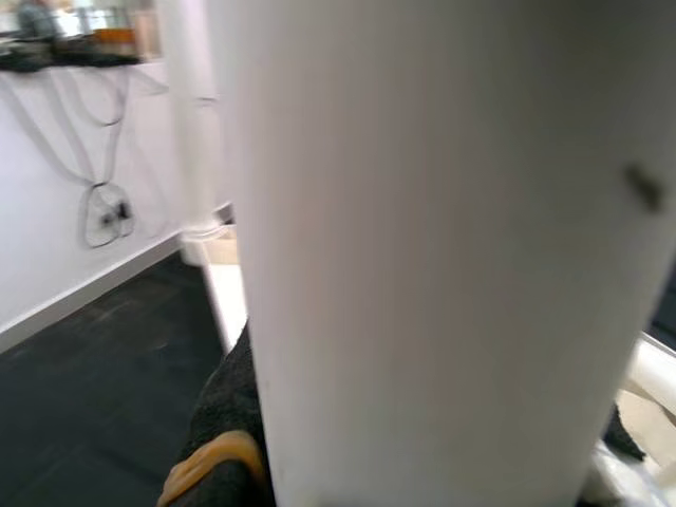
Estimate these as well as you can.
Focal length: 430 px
Q1. What distance separates the point at 332,479 from the camera, in mm? Reply in plain English.
A1. Approximately 63 mm.

Q2. How much distance lies between the point at 552,190 and the point at 332,479, point to point, in mm? Reply in plain English.
A2. 50 mm or so.

Q3. Find the distance between the point at 408,263 and the point at 440,30. Use mm. Reply in plain English.
A3. Straight line: 24 mm.

Q4. Distance of the point at 502,117 from the lens, in mm? Reply in plain English.
A4. Close to 41 mm.

Q5. If you measured straight from the point at 202,436 to the point at 456,213 with a ruler, what would you get, in mm? Reply in plain English.
A5. They're about 52 mm apart.

Q6. Looking at this photo, is the point at 440,30 farther from the camera than the point at 202,436? Return a boolean.
A6. False

